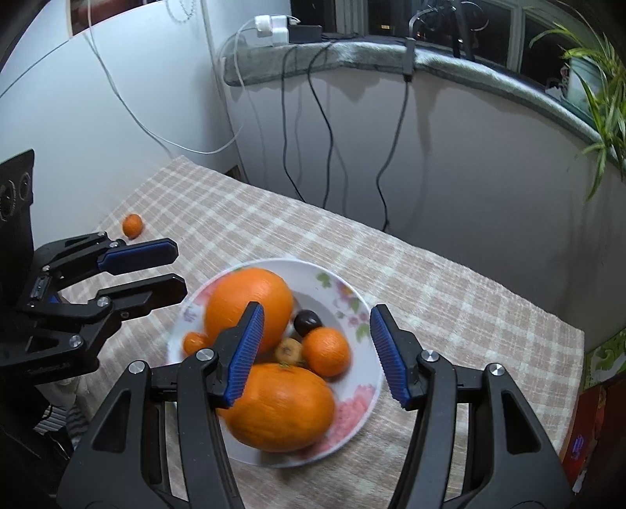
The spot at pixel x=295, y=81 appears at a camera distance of 372 millimeters.
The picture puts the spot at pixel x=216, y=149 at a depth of 568 millimeters.
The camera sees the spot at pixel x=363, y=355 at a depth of 167 millimeters.
